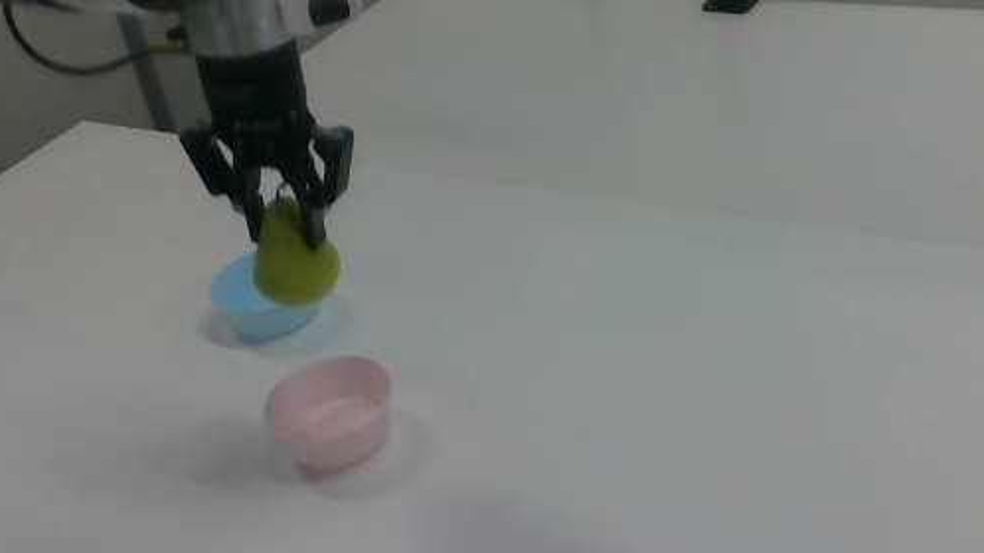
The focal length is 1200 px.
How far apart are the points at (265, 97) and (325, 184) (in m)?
0.09
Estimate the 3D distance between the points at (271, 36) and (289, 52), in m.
0.03
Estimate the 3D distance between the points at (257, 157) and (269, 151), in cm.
2.1
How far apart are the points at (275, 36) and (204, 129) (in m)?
0.12
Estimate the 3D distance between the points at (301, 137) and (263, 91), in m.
0.05
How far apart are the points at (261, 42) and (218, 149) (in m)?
0.14
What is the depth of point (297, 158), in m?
0.94
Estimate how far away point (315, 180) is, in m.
0.96
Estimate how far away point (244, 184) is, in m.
0.96
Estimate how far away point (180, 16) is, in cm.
86.3
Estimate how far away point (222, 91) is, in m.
0.89
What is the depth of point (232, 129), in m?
0.94
